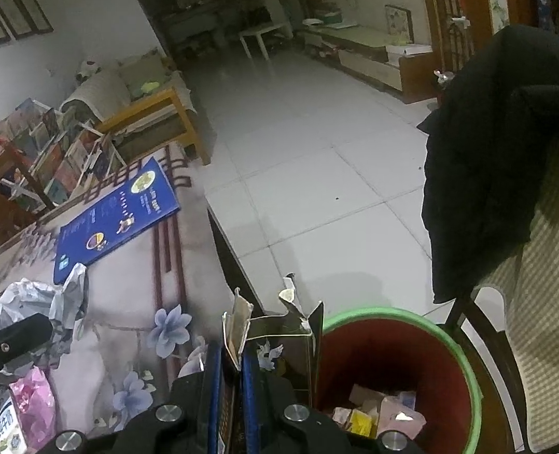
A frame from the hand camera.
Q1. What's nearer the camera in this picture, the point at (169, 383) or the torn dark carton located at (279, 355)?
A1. The torn dark carton located at (279, 355)

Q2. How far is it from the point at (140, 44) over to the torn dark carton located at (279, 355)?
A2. Around 150.1 inches

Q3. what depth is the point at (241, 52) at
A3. Around 178.3 inches

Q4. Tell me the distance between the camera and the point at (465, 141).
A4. Around 13.7 inches

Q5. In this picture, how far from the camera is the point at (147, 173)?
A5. Around 22.7 inches

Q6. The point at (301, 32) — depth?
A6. Around 134.2 inches

